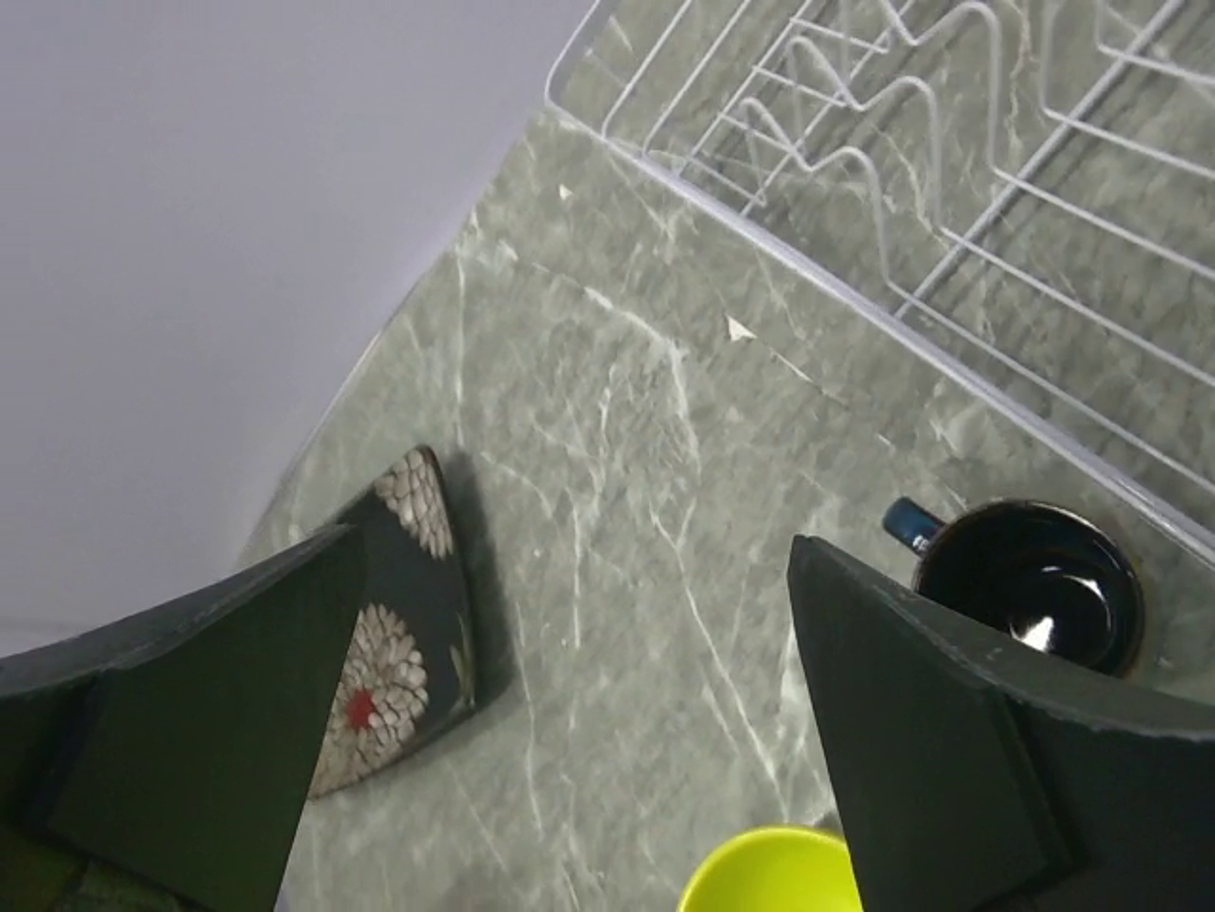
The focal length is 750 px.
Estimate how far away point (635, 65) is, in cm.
51.2
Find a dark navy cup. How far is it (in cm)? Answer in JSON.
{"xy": [1028, 569], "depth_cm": 25.1}
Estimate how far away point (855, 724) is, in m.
0.111
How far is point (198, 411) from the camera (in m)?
0.606
